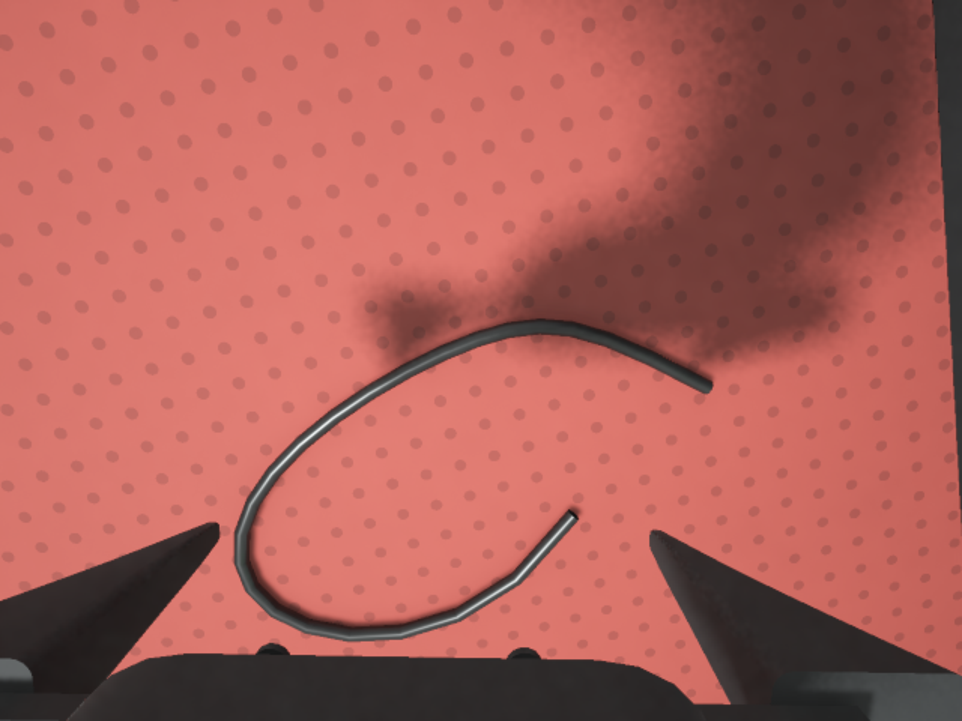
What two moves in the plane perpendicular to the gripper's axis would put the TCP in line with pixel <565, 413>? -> Right: 1.8 in / up: 0.3 in.
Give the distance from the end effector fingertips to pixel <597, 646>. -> 6.2 in.
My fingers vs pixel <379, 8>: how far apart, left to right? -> Left: 0.9 in.
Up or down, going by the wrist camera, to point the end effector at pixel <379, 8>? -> Up.
